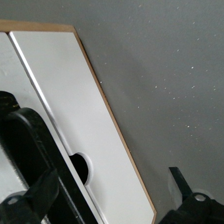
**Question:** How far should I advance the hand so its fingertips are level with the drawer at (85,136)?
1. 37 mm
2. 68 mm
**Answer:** 2

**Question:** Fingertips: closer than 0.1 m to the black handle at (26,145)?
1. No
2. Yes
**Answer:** 2

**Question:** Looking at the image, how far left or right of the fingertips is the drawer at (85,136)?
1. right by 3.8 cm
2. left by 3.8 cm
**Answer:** 2

